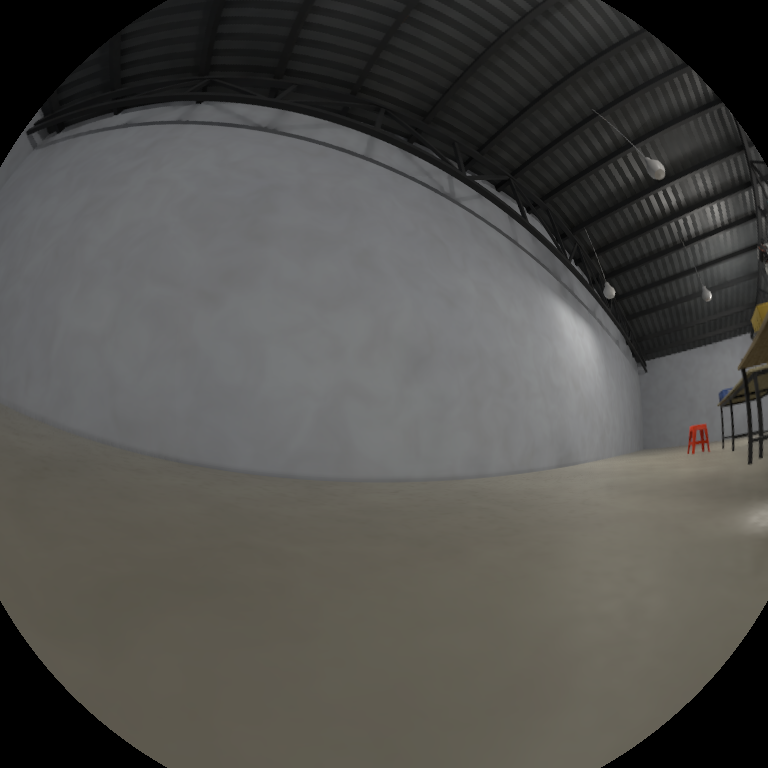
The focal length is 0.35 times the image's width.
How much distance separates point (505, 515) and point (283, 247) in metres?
2.181

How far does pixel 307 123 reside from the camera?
6.799ft

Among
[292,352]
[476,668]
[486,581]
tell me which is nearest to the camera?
[476,668]

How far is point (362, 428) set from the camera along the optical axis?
180.1 cm

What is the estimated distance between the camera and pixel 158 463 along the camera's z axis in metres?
1.033

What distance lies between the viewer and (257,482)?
1.223 m

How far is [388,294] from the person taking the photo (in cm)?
209.3

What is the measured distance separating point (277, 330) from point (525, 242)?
4180 mm

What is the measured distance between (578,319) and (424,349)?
4.042m

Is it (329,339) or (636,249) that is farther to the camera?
(636,249)

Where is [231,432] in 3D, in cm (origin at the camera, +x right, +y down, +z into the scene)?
(-92.3, 29.4, 141.0)

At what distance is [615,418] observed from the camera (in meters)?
4.523

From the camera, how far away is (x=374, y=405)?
6.137 feet

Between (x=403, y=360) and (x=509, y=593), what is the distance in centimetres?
179.8

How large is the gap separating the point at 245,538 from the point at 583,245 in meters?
7.288

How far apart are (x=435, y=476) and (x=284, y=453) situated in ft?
3.832

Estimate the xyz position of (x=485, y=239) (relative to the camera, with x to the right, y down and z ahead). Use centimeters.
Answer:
(134.1, -190.8, 297.8)

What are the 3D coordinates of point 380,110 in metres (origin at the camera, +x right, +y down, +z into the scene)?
(-0.044, -3.467, 2.086)

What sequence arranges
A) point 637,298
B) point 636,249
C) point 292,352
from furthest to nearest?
point 637,298, point 636,249, point 292,352

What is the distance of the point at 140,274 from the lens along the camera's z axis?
1206 mm

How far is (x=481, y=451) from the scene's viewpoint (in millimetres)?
2267

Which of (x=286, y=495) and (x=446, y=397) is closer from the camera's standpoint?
(x=286, y=495)

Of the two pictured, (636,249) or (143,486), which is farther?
(636,249)
